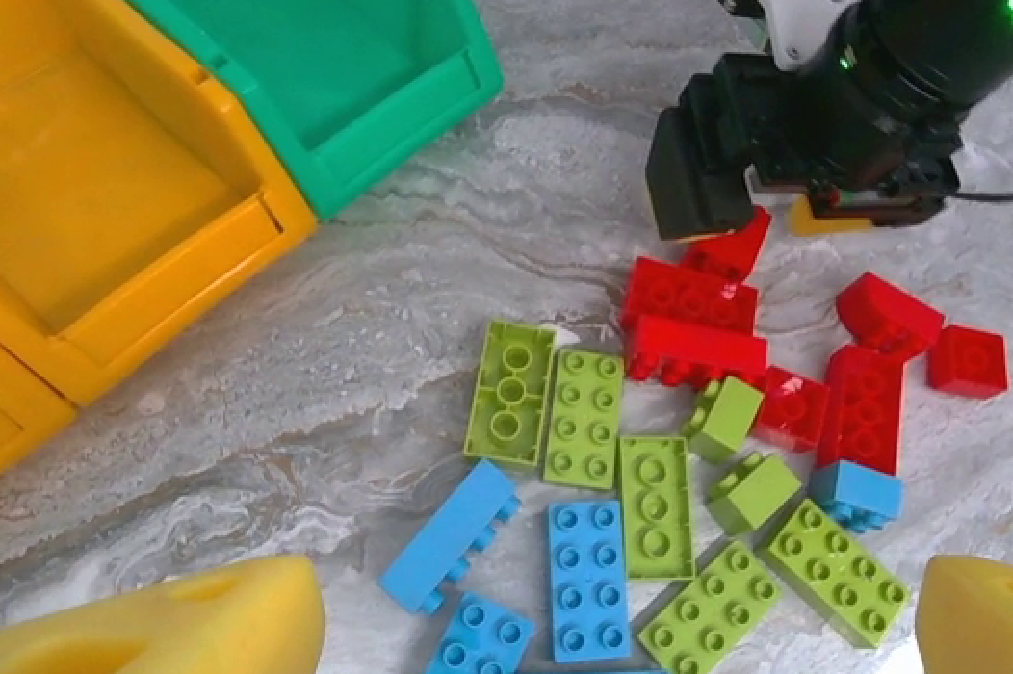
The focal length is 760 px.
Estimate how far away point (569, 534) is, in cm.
32.1
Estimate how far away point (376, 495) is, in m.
0.330
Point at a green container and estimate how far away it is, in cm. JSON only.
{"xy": [322, 6], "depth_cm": 41.8}
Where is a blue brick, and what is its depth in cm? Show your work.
Location: (459, 530)
Opposite edges: (399, 604), (507, 476)
Apparent size = √((507 − 399)² + (604 − 476)²) = 167 px
Real size ≈ 6.3 cm
Distance from the camera = focal length × real size / apparent size = 760 × 6.3 / 167 = 28.7 cm
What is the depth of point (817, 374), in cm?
39.6
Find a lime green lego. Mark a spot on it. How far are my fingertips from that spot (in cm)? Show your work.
Where the fingertips would meet: at (619, 599), depth ≈ 9.3 cm
Lime green lego: at (721, 607), depth ≈ 33.1 cm
Forward = object depth − fingertip depth = 33.1 − 9.3 = 23.8 cm
Right of the fingertips ≈ 4.8 cm
Down from the fingertips ≈ 9.4 cm
Distance = √(forward² + right² + down²) = √(23.8² + 4.8² + 9.4²) = 26.0 cm
